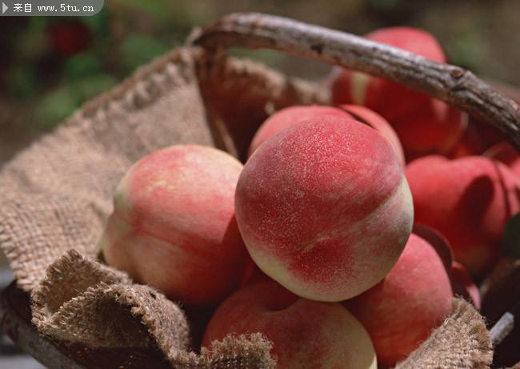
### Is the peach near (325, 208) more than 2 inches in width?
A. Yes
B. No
A.

